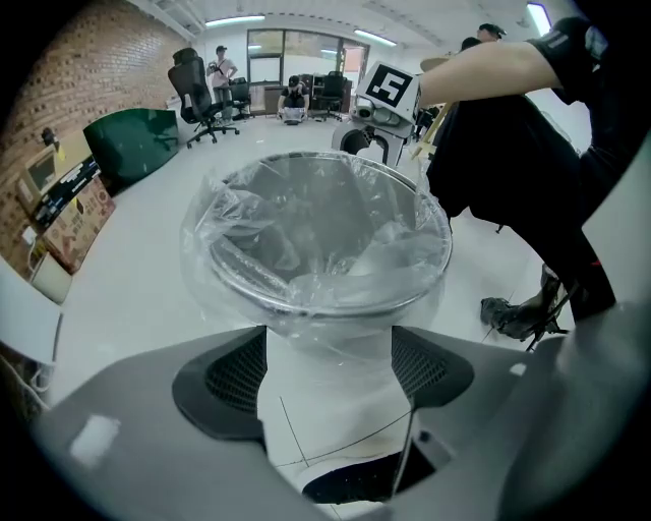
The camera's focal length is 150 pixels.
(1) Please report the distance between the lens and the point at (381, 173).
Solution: about 20.8 centimeters
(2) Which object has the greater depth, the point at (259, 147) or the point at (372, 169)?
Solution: the point at (259, 147)
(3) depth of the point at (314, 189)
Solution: about 22.8 centimeters
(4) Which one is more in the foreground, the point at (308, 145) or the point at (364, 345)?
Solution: the point at (364, 345)
